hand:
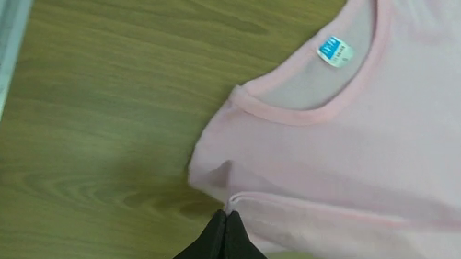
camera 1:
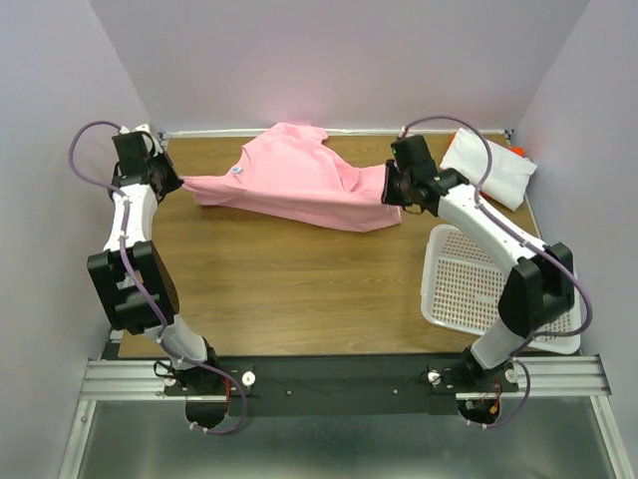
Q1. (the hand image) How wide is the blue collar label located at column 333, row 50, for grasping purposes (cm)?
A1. 2.6 centimetres.

